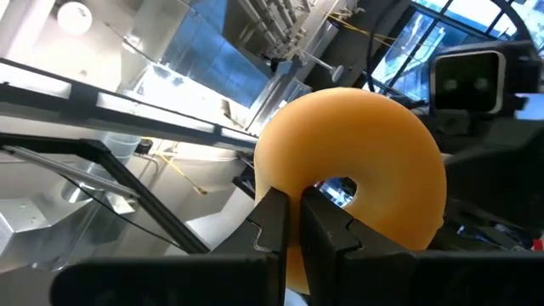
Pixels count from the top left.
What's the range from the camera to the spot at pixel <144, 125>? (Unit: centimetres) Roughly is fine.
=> about 161 centimetres
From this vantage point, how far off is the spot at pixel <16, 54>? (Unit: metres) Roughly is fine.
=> about 1.46 metres
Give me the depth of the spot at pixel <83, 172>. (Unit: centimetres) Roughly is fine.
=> about 73 centimetres
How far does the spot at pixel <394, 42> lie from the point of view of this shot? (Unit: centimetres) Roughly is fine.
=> about 440 centimetres
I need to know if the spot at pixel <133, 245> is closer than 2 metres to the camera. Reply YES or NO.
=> NO
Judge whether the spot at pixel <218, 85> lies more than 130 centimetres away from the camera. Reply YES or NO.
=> YES
